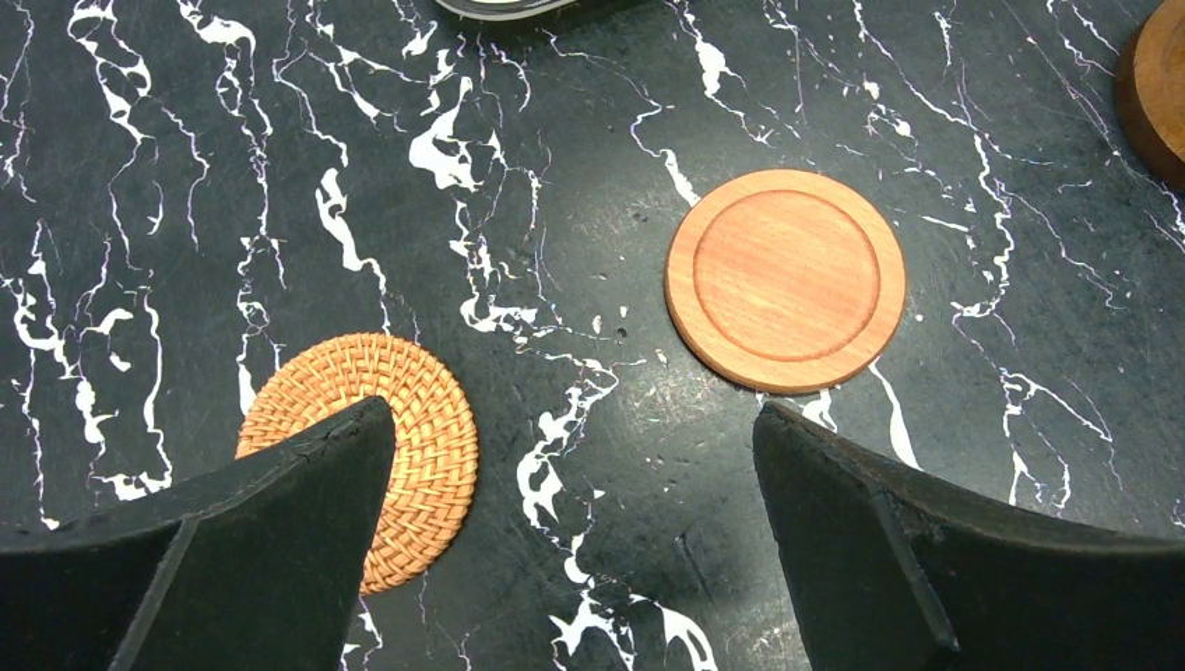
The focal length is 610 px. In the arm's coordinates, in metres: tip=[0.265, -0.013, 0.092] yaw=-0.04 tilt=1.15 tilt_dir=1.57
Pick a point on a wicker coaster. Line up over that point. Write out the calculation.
Wicker coaster: at (364, 364)
Spot straight below the gripper: (594, 447)
Error right in the image ≈ -0.090 m
Error up in the image ≈ 0.031 m
Image right, in the arm's axes = (cos(yaw), sin(yaw)) = (cos(-0.04), sin(-0.04)) = (0.999, -0.040)
Image up, in the arm's axes = (-sin(yaw), cos(yaw)) = (0.040, 0.999)
Move = error right × image right + error up × image up = -0.090 × (0.999, -0.040) + 0.031 × (0.040, 0.999) = (-0.089, 0.035) m
Target = tip + move = (0.265, -0.013) + (-0.089, 0.035) = (0.176, 0.022) m
Length of the move = √((-0.089)² + 0.035²) = 0.096 m
Lined up before moving (within 0.02 m)? 0.096 ≥ 0.02, so no
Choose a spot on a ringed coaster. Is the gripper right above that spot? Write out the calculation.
Ringed coaster: at (783, 259)
Spot straight below the gripper: (594, 447)
Error right in the image ≈ 0.073 m
Error up in the image ≈ 0.070 m
Image right, in the arm's axes = (cos(yaw), sin(yaw)) = (cos(-0.04), sin(-0.04)) = (0.999, -0.040)
Image up, in the arm's axes = (-sin(yaw), cos(yaw)) = (0.040, 0.999)
Move = error right × image right + error up × image up = 0.073 × (0.999, -0.040) + 0.070 × (0.040, 0.999) = (0.076, 0.067) m
Target = tip + move = (0.265, -0.013) + (0.076, 0.067) = (0.341, 0.054) m
Length of the move = √(0.076² + 0.067²) = 0.101 m
Lined up (within 0.02 m)? 0.101 ≥ 0.02, so no
